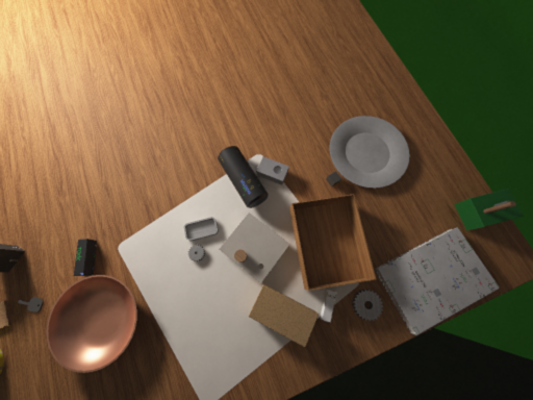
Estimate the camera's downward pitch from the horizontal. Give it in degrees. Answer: 74°
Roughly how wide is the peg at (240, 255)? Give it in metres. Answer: 0.024m
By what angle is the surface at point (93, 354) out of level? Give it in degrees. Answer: 39°
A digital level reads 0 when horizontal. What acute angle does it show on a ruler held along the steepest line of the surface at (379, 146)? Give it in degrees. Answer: 0°
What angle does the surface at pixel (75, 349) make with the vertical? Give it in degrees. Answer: 49°
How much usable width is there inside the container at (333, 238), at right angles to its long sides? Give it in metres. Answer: 0.123m
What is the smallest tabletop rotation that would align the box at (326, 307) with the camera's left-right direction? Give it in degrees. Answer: 73°
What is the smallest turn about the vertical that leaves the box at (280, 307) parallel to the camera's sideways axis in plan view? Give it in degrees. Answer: 26°
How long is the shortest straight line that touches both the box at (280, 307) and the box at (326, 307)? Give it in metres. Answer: 0.012m
